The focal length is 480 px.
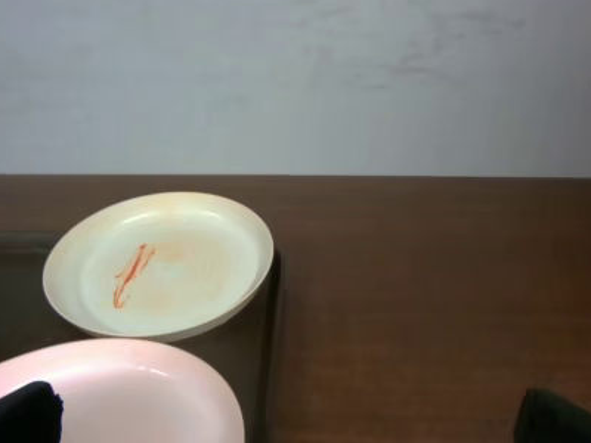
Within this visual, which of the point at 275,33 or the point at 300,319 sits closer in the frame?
the point at 300,319

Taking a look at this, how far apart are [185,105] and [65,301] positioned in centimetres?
30.3

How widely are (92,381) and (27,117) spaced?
0.429 metres

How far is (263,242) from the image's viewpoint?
1.392ft

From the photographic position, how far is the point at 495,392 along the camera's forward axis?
0.309 meters

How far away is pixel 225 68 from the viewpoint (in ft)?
1.828

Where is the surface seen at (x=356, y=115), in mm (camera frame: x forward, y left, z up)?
(580, -73, 126)

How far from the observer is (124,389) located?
300mm

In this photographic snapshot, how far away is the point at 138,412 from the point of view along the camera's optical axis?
0.289 metres

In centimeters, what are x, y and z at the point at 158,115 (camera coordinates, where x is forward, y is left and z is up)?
(58.7, 16.8, 12.9)

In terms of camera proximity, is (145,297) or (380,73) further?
(380,73)

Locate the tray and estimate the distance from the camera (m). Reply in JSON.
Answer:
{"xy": [269, 303], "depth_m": 0.387}

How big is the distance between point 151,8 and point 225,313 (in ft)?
1.200

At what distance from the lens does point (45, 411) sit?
0.088m

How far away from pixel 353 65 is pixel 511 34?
17.4cm

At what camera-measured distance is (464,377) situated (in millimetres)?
321

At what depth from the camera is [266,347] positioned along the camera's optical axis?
0.343 meters

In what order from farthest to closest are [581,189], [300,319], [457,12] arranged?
1. [581,189]
2. [457,12]
3. [300,319]
